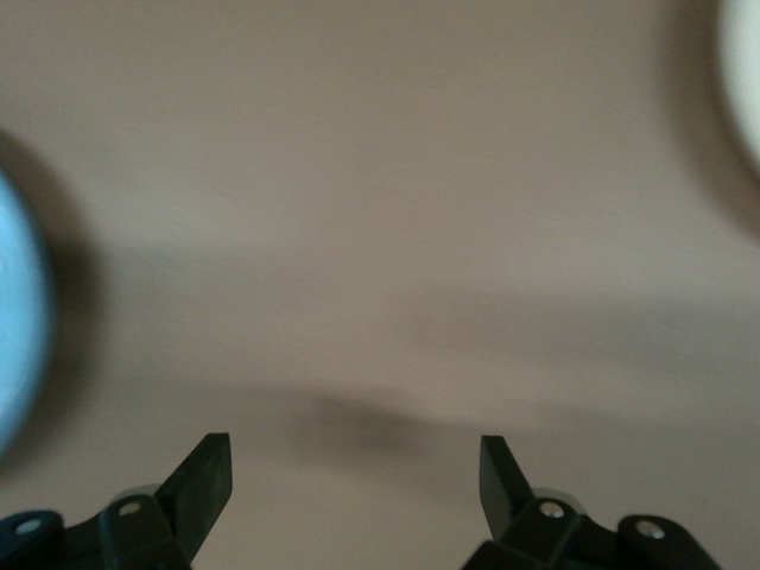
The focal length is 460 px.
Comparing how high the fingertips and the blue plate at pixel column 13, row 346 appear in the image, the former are lower.
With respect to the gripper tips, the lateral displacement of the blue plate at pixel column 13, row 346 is 16.2 cm to the left.
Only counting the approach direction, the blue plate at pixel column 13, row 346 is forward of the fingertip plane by 5.1 cm.
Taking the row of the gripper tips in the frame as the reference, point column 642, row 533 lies below it.
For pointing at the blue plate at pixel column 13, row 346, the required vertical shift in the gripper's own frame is up.
